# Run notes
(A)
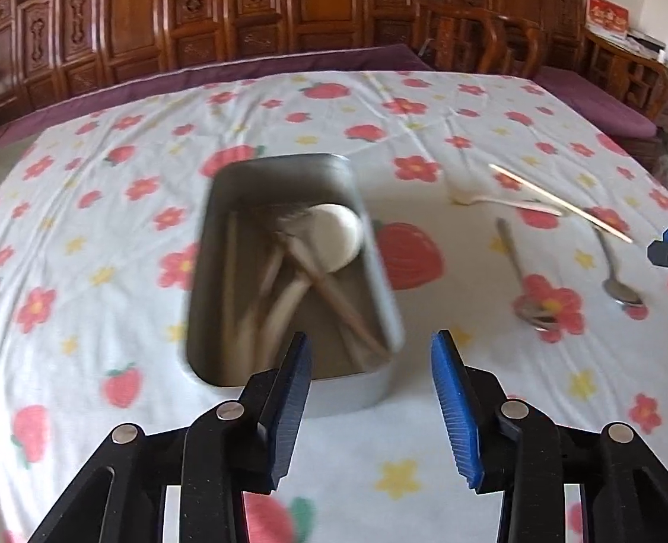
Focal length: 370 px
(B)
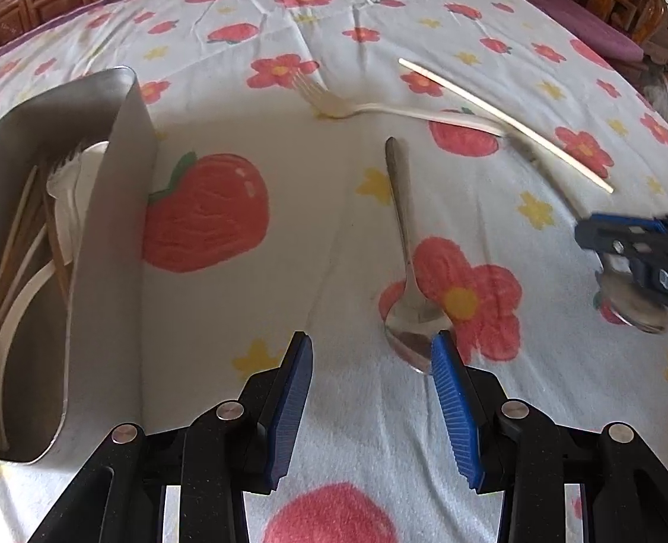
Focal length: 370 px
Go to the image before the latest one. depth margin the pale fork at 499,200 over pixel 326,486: 166 mm
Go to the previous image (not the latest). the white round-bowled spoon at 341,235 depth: 286 mm
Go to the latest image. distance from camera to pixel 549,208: 188 mm
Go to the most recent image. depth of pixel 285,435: 86 mm
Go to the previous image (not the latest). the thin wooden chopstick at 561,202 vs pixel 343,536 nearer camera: Pixel 343,536
